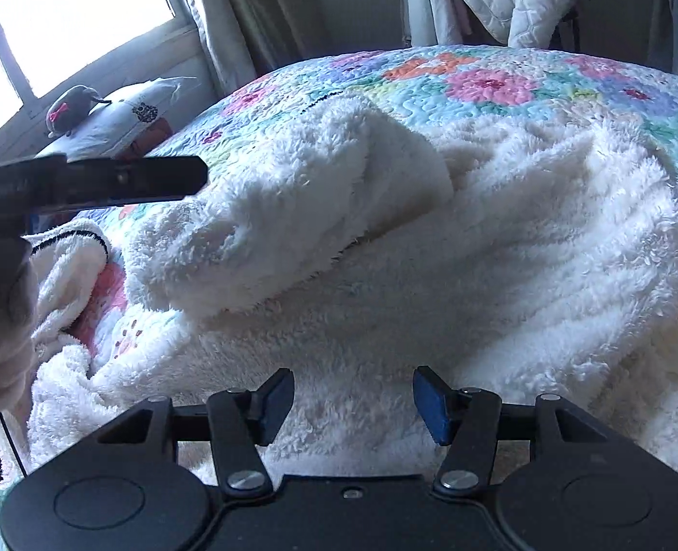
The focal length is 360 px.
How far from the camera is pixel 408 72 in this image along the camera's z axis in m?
0.615

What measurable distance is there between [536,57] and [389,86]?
0.314 metres

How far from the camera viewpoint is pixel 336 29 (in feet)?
4.346

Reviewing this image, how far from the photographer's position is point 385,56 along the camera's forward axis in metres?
0.719

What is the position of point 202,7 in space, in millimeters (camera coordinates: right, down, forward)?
(-469, -919, 911)

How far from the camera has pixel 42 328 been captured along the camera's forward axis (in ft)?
1.044

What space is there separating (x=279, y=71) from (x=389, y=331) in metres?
1.004

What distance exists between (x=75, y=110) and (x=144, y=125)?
231 mm

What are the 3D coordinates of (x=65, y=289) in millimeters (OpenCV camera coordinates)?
(-337, 11, 350)

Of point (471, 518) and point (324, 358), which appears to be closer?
point (471, 518)

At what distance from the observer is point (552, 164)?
0.706ft

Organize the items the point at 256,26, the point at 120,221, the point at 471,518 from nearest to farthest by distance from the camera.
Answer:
the point at 471,518, the point at 120,221, the point at 256,26

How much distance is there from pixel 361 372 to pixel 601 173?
0.705 ft

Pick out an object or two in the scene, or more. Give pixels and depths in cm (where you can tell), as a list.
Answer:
- window [65,22]
- small grey plush toy [72,105]: 68.9 cm
- floral quilt-covered bed [491,84]: 46.6 cm
- white fluffy fleece garment [500,259]: 19.5 cm

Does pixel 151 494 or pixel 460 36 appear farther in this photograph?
pixel 460 36

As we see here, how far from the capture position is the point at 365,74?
0.665m

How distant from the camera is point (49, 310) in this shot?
339 millimetres

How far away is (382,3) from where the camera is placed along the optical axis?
3.664 feet
